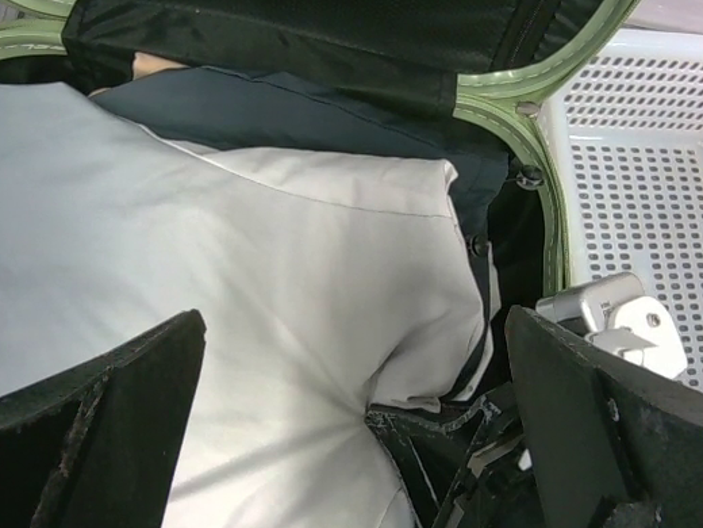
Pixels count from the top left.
need distance the spot at pixel [445, 308] to the spot at pixel [577, 251]
Report lengths in cm.
=> roughly 10.9 centimeters
Tell me how far into the scene the spot at pixel [354, 404] sits, measured from the camera. Report lengths in cm.
=> roughly 30.9 centimeters
The spot at pixel [465, 230] or the spot at pixel [445, 308]: which one is farther away from the camera?
=> the spot at pixel [465, 230]
Hey, which is nearer the camera, the spot at pixel [577, 251] or the spot at pixel [567, 496]?
=> the spot at pixel [567, 496]
What is the distance between the spot at pixel [609, 96] and the spot at pixel [354, 404], measured point to point? Report lengths in cm.
=> roughly 34.5 centimeters
